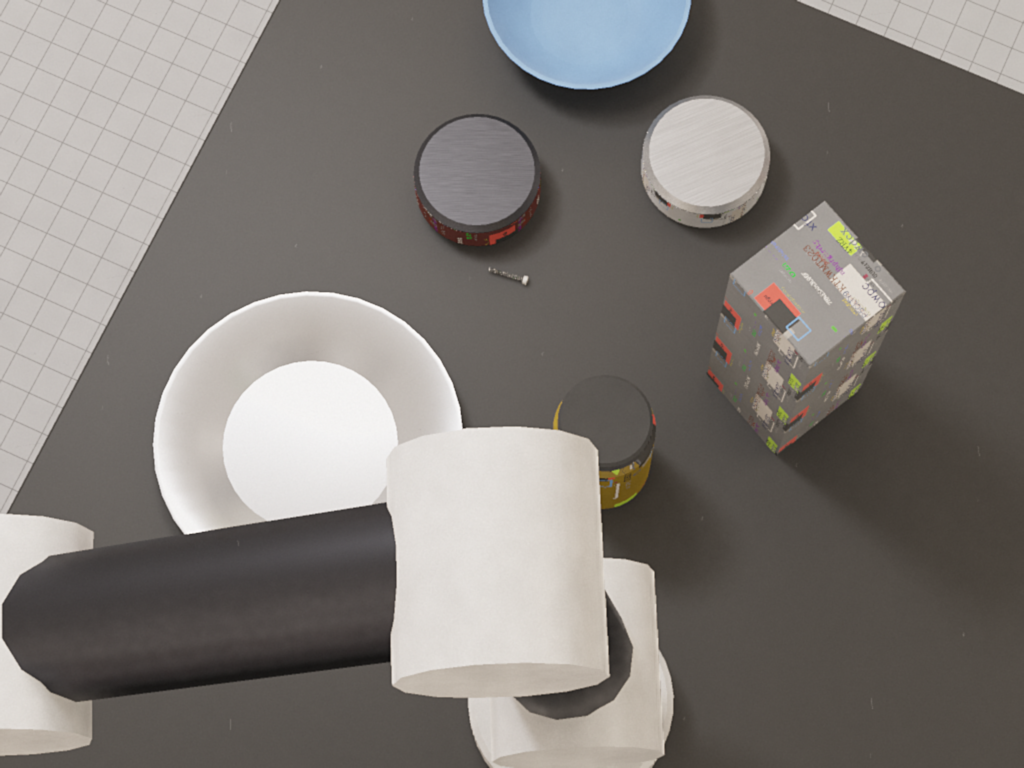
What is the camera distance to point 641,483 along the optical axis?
5.097ft

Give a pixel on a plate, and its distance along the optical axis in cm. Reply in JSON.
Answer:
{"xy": [294, 411], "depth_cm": 159.1}

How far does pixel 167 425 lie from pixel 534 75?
1.111 feet

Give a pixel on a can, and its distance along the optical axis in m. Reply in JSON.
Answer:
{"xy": [477, 179], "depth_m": 1.602}

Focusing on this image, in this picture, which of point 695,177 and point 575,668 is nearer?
point 575,668

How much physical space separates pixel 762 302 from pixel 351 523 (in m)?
0.376

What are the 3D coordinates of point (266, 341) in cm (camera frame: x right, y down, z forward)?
(-16.3, -2.8, 159.7)

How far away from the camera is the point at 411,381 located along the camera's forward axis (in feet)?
5.207

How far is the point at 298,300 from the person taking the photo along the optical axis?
1.596 metres

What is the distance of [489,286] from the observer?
1618 millimetres

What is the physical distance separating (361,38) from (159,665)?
2.117ft

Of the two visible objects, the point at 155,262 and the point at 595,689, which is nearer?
the point at 595,689

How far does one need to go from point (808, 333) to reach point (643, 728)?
24.6 cm

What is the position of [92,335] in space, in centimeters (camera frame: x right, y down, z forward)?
(-40.1, -4.6, 230.0)

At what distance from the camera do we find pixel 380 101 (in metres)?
1.656

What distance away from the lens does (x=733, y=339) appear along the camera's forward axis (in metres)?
1.485

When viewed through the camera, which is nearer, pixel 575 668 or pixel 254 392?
pixel 575 668

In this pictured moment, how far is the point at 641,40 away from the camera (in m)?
1.657

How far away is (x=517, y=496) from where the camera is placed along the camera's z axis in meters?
1.064
